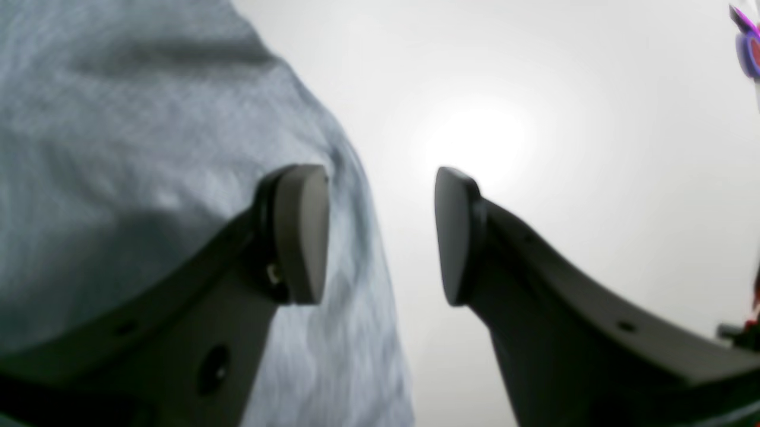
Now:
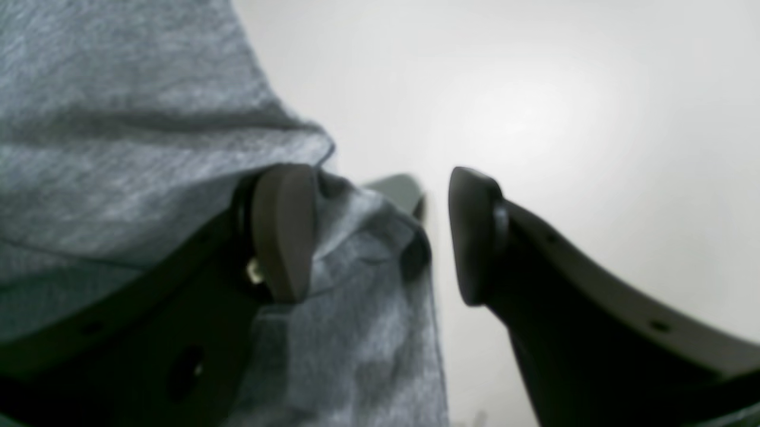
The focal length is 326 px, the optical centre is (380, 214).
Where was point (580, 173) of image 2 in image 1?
[472, 167]
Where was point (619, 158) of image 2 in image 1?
[495, 159]
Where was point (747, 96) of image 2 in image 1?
[569, 125]
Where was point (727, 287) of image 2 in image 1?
[580, 245]
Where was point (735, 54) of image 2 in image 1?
[557, 100]
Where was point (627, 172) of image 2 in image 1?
[501, 168]
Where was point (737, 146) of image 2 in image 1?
[568, 154]
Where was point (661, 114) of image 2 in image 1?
[517, 134]
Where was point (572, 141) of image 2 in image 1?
[465, 148]
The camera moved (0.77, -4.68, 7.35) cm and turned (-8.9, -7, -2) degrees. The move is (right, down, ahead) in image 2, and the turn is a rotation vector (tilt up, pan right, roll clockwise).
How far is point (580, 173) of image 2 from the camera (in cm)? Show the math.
Same point in image 1: (472, 167)
Lens distortion: small
Corrected for the turn = (472, 167) rotated by (8.9, 7, 2) degrees = (524, 115)
Parallax in y = 115 - 173 = -58 px
Pixels from centre = 115 - 214 = -99 px
Depth = (focal length * move down - pixels from centre * move ahead) / parallax = (326 * (-4.68) - (-99) * 7.35) / (-58) = (-1525.68 - (-727.65)) / (-58) = -798.03 / (-58) = 13.8 cm
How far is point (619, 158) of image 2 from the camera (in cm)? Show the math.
Same point in image 1: (495, 159)
Lens distortion: small
Corrected for the turn = (495, 159) rotated by (8.9, 7, 2) degrees = (551, 106)
Parallax in x = 551 - 619 = -68 px
Pixels from centre = 551 - 380 = 171 px
Depth = (focal length * move right - pixels from centre * move ahead) / parallax = (326 * 0.77 - 171 * 7.35) / (-68) = (251.02 - 1256.85) / (-68) = -1005.83 / (-68) = 14.8 cm
